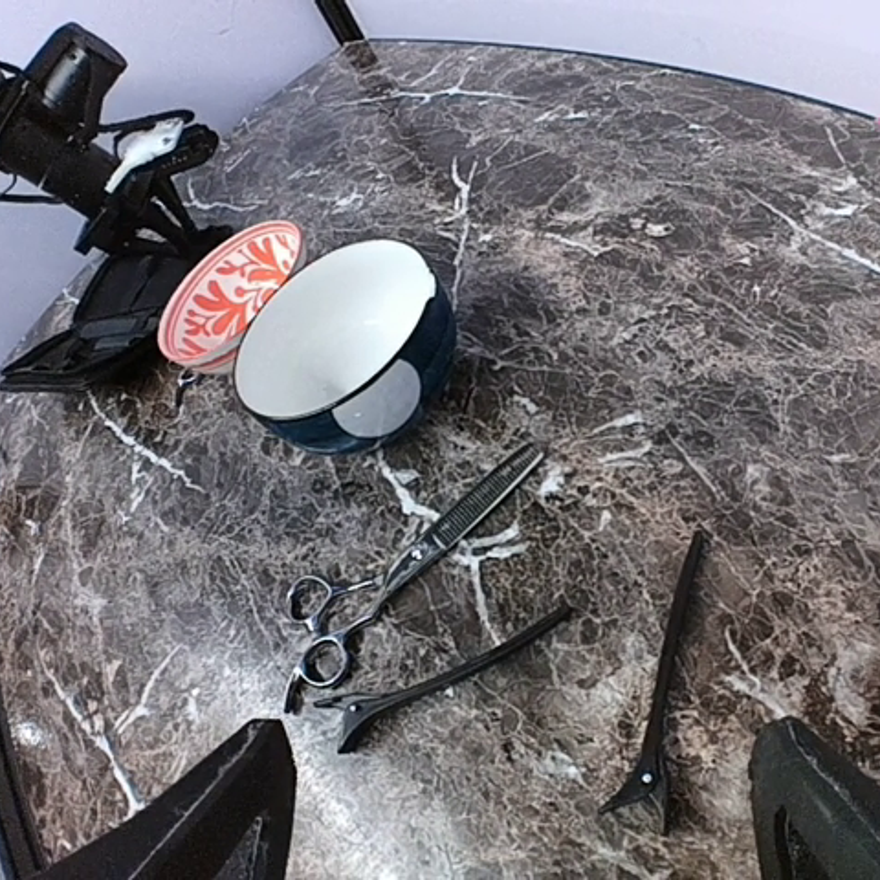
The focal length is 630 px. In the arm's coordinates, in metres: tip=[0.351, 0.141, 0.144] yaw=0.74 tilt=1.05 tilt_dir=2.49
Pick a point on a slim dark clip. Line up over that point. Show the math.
Slim dark clip: at (644, 787)
Spot straight below the gripper: (629, 779)
Offset right in the image ≈ 0.006 m
Offset up in the image ≈ -0.003 m
Image right, in the arm's axes = (cos(yaw), sin(yaw)) = (cos(0.74), sin(0.74)) = (0.738, 0.674)
Image up, in the arm's axes = (-sin(yaw), cos(yaw)) = (-0.674, 0.738)
Move = offset right × image right + offset up × image up = 0.006 × (0.738, 0.674) + (-0.003) × (-0.674, 0.738) = (0.006, 0.002) m
Goal = tip + move = (0.351, 0.141) + (0.006, 0.002) = (0.357, 0.143) m
Distance to move = √(0.006² + 0.002²) = 0.006 m
Lined up before moving (within 0.02 m)? 0.006 < 0.02, so yes
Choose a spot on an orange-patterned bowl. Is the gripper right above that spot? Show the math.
Orange-patterned bowl: at (226, 292)
Spot straight below the gripper: (629, 779)
Offset right in the image ≈ -0.245 m
Offset up in the image ≈ 0.294 m
Image right, in the arm's axes = (cos(yaw), sin(yaw)) = (cos(0.74), sin(0.74)) = (0.738, 0.674)
Image up, in the arm's axes = (-sin(yaw), cos(yaw)) = (-0.674, 0.738)
Move = offset right × image right + offset up × image up = -0.245 × (0.738, 0.674) + 0.294 × (-0.674, 0.738) = (-0.379, 0.052) m
Goal = tip + move = (0.351, 0.141) + (-0.379, 0.052) = (-0.028, 0.193) m
Distance to move = √((-0.379)² + 0.052²) = 0.383 m
Lined up (within 0.02 m)? 0.383 ≥ 0.02, so no
